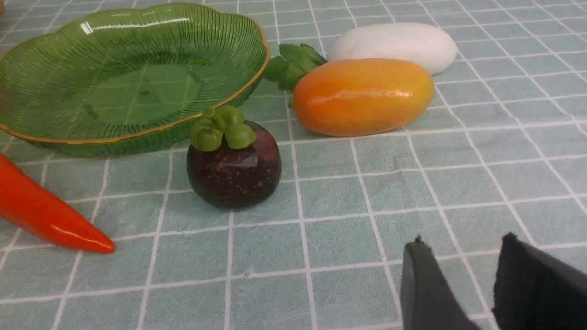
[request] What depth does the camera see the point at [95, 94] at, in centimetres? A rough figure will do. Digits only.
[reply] 41
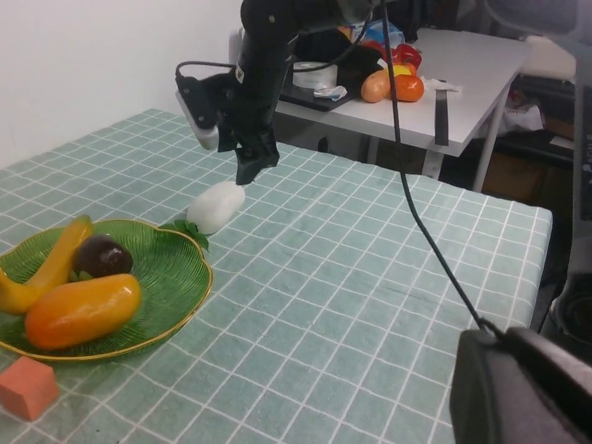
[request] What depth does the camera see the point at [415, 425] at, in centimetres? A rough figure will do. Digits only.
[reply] 53
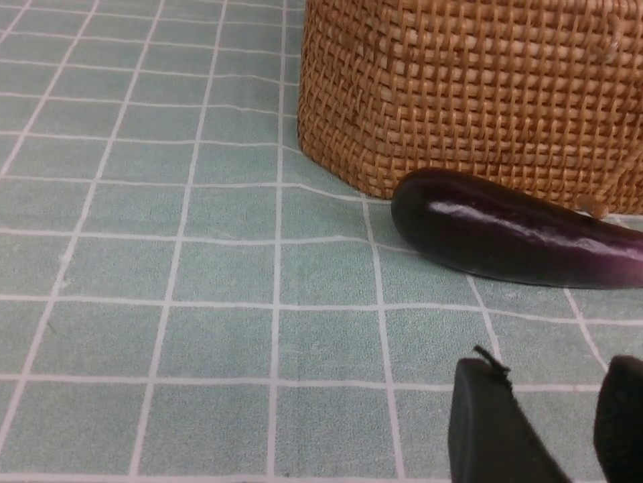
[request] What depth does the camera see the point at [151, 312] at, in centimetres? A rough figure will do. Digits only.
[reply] 26
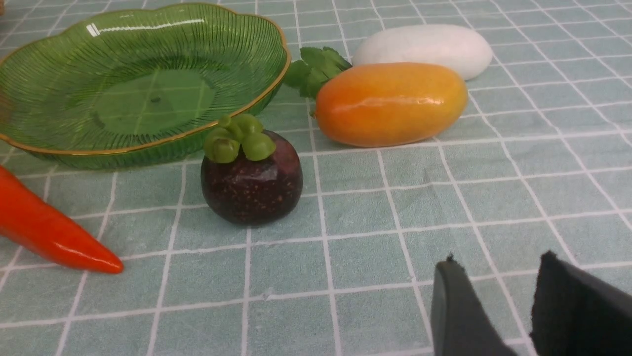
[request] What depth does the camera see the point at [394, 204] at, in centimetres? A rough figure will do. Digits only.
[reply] 30
